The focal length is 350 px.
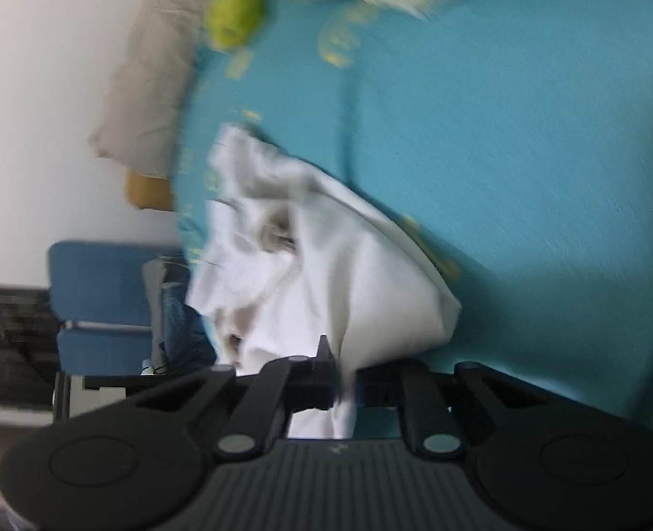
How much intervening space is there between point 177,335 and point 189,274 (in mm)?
212

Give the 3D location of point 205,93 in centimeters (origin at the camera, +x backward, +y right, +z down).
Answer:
(-80.6, -32.2, -44.8)

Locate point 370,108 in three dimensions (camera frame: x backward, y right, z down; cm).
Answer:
(-23.0, 3.1, -11.1)

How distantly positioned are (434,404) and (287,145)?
31.7 cm

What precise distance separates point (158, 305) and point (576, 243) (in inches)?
48.13

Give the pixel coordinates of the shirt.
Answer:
(335, 269)

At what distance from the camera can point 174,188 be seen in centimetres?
108.3

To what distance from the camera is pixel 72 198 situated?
44.07 inches

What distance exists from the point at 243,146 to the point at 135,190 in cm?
97.8

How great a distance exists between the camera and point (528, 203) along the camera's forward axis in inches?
5.26

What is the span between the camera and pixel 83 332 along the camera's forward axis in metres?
1.34

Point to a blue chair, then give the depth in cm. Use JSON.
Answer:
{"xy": [98, 297], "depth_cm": 129.7}

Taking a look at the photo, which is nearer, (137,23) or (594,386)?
(594,386)

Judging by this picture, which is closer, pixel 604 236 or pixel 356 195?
pixel 604 236

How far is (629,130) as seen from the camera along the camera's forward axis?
9.2 centimetres

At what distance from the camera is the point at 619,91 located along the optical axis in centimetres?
9.3

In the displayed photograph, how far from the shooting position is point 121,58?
3.150 feet

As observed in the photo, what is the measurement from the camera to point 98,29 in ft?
2.81

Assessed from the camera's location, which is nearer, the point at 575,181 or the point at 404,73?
the point at 575,181
